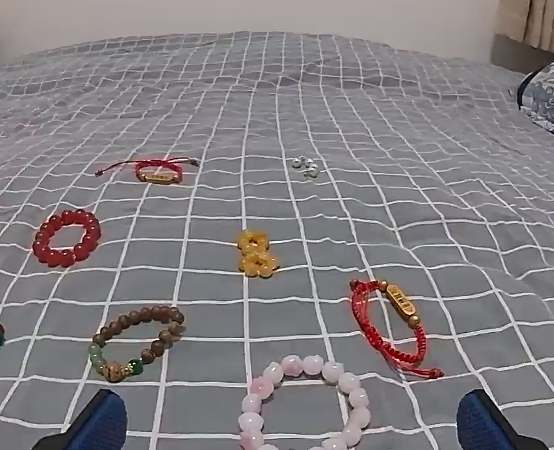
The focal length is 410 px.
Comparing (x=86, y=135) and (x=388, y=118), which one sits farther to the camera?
(x=388, y=118)

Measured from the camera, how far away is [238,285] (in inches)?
11.68

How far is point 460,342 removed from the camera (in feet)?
0.831

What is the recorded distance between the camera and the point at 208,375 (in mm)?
221

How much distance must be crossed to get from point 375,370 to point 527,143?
709mm

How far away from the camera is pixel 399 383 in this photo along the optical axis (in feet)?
0.740

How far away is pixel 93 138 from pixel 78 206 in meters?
0.242

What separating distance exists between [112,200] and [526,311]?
1.282 feet

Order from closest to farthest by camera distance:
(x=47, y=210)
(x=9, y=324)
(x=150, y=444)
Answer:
(x=150, y=444) → (x=9, y=324) → (x=47, y=210)

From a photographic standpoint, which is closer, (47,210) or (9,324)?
(9,324)

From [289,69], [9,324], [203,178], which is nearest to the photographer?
[9,324]

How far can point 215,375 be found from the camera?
8.71 inches

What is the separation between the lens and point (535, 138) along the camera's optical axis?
2.477ft

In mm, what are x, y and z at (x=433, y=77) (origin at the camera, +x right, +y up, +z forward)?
(411, 410, 1004)

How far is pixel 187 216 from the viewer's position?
370 millimetres

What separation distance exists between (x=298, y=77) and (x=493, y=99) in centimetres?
50.8

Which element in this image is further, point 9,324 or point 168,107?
point 168,107

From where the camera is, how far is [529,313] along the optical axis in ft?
0.891

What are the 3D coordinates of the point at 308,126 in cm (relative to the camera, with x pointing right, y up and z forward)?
(5.1, 16.2, 66.2)

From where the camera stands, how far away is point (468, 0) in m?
1.110

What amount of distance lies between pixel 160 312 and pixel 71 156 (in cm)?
36.1

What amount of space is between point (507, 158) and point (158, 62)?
2.835 feet

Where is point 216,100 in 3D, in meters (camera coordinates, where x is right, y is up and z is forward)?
(-0.122, 0.251, 0.788)
